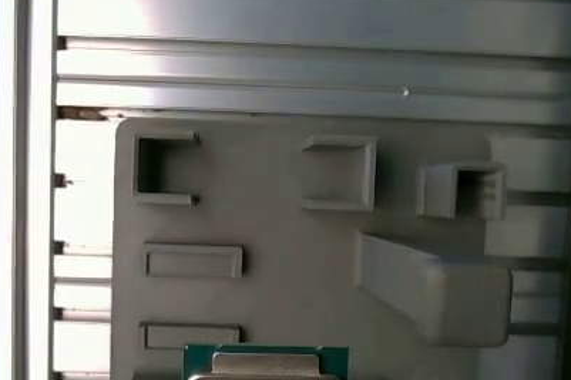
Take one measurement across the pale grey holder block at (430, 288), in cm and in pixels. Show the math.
Actual span ≈ 2.9 cm
Edges: (421, 336), (438, 255)
Span in pixels = √((438 − 421)² + (336 − 255)²) = 83 px
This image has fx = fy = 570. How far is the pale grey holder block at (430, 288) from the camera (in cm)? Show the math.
Distance from the camera = focal length × actual span / span in pixels = 570 × 2.9 / 83 = 19.9 cm
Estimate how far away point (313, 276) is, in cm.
33.2
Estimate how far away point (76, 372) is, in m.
0.34
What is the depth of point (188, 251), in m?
0.32
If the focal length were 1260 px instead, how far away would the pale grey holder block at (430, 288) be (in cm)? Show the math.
Distance from the camera = focal length × actual span / span in pixels = 1260 × 2.9 / 83 = 44.0 cm
